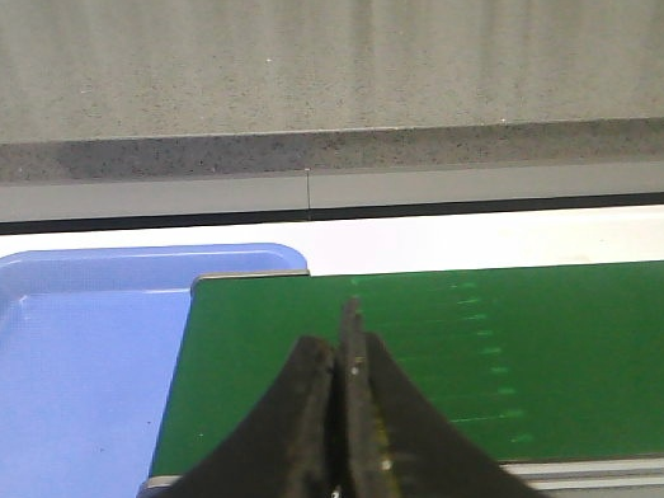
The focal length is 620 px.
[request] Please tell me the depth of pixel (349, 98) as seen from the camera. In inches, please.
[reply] 23.9
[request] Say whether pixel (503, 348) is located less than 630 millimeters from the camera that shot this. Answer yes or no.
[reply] Yes.
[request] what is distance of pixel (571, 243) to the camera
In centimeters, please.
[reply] 55.9
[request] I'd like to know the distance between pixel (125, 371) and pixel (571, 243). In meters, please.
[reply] 0.390
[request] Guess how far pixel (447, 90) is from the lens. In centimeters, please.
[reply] 62.4
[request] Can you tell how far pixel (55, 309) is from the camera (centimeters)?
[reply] 50.2
